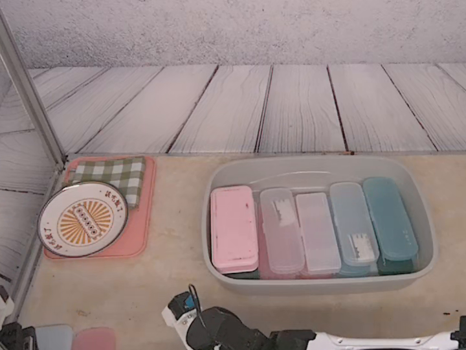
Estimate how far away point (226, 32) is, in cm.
102.5
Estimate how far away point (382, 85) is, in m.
1.123
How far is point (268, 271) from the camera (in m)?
0.992
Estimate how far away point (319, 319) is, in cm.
95.2
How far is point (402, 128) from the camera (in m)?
1.218
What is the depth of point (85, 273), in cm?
102.8
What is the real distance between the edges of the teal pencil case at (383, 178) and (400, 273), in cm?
23.2
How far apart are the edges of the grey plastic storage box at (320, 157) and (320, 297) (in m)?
0.319
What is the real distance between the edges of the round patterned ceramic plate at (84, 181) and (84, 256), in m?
0.181
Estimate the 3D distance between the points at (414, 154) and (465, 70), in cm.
25.0
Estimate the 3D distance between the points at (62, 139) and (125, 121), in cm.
17.8
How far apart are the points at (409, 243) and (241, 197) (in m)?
0.361
